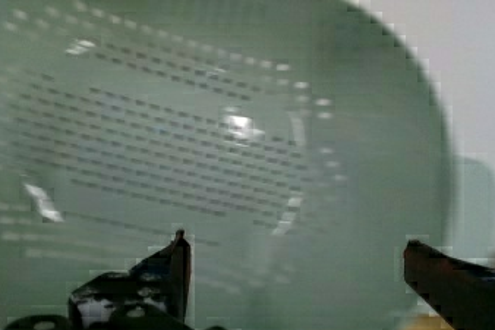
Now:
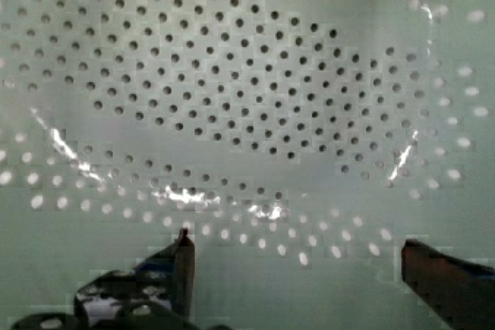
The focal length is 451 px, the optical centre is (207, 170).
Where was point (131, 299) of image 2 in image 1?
on the gripper
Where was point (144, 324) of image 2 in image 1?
on the gripper
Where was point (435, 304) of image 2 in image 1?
on the gripper
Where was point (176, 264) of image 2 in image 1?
on the gripper
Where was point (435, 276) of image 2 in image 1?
on the gripper
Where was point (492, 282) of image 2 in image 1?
on the gripper
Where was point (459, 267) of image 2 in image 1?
on the gripper
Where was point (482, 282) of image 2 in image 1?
on the gripper
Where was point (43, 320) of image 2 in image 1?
on the gripper
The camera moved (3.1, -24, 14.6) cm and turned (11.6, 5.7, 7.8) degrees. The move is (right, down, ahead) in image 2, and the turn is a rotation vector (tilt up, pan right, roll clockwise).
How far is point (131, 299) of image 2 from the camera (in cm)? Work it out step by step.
Same point in image 1: it moves with the camera, so can't triangulate
Depth by eye ≈ 11.0 cm
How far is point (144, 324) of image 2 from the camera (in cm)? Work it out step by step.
Same point in image 1: it moves with the camera, so can't triangulate
Depth by eye ≈ 9.7 cm
